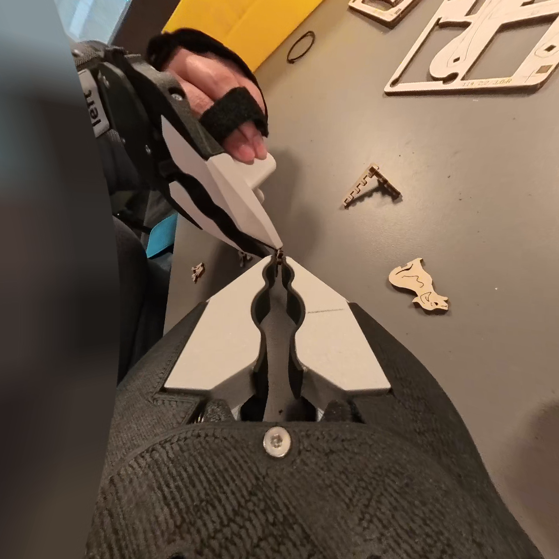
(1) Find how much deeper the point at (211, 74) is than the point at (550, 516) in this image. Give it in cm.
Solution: About 7.2 centimeters.
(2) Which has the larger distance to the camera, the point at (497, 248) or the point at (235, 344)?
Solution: The point at (497, 248).
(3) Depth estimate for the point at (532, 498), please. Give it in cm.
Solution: About 8.0 centimeters.
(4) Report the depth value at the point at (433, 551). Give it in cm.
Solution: About 3.7 centimeters.
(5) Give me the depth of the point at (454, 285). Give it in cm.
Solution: About 11.2 centimeters.
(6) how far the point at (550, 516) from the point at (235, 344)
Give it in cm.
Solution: About 11.7 centimeters.
